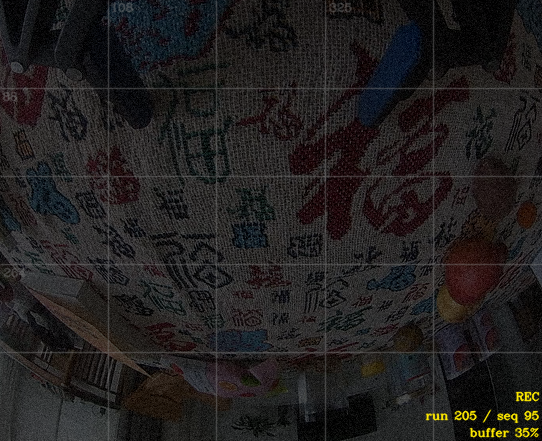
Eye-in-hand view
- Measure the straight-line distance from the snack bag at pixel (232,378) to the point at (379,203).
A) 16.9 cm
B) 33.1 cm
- B)
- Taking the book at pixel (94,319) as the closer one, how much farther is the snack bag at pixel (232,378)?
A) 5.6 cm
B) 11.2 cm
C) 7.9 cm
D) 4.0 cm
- B)
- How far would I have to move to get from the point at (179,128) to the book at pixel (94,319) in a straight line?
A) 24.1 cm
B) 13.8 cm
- A)
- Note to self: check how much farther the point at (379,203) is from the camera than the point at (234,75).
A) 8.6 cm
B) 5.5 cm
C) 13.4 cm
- B)
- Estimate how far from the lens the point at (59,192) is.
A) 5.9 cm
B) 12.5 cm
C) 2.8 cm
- B)
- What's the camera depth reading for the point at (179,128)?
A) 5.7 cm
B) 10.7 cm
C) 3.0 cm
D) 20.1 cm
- B)
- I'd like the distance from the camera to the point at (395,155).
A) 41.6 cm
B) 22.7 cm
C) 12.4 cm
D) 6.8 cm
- C)
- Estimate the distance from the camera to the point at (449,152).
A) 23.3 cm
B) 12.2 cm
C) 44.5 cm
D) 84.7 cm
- B)
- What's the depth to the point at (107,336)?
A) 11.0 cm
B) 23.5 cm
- B)
